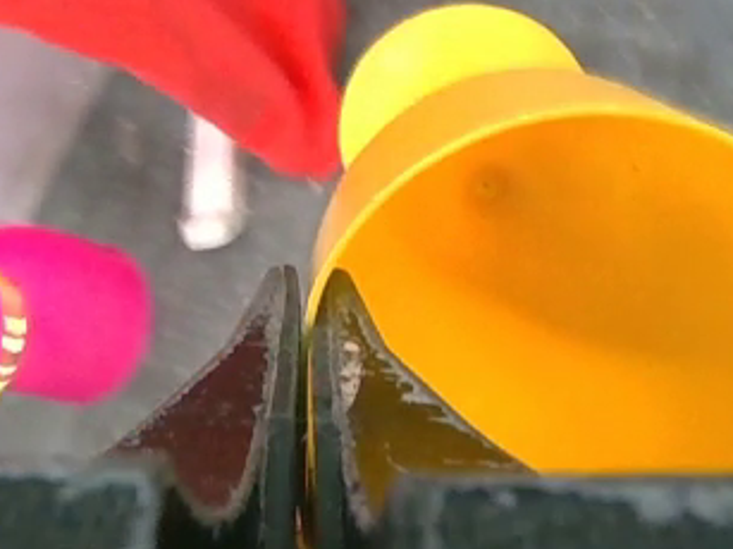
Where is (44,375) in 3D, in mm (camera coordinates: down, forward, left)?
(46, 428, 148)

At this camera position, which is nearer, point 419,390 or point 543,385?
point 419,390

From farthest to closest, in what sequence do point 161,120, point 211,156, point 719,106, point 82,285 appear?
point 161,120 > point 211,156 > point 719,106 > point 82,285

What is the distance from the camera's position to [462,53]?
0.250 meters

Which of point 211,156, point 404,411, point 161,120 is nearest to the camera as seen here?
point 404,411

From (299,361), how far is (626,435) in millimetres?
90

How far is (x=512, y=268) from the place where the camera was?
20.2cm

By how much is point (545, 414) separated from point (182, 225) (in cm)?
41.4

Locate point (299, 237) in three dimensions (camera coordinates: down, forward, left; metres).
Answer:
(-0.023, 0.562, 0.041)

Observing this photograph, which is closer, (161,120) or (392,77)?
(392,77)

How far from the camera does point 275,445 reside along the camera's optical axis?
84 millimetres

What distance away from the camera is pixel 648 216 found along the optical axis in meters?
0.176

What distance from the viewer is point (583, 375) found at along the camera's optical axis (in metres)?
0.188

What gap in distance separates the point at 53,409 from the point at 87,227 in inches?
4.83

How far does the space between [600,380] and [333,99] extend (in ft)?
1.203

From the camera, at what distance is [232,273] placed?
1.891 ft

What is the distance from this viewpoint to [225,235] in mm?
562

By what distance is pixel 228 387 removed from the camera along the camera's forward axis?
96 millimetres

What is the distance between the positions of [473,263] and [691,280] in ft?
0.161

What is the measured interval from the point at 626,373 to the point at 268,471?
11.9 centimetres

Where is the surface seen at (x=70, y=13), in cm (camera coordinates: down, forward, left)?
(-10.5, 36.1, 11.9)

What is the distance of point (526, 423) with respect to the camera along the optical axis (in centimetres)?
18.6

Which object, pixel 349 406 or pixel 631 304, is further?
pixel 631 304
